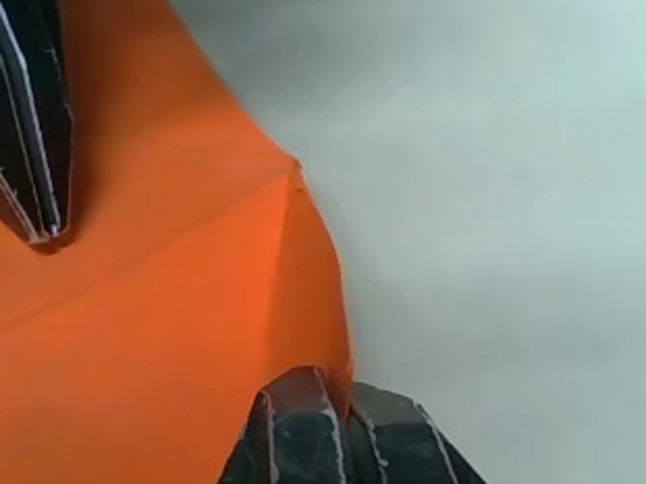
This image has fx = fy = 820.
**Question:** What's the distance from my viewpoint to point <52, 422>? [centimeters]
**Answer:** 10.2 cm

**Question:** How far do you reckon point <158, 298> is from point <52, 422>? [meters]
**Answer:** 0.023 m

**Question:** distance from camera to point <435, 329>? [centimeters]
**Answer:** 13.5 cm

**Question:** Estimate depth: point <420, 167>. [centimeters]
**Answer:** 15.2 cm

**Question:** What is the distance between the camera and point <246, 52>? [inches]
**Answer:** 5.9 in

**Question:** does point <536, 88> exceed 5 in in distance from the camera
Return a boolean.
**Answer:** True

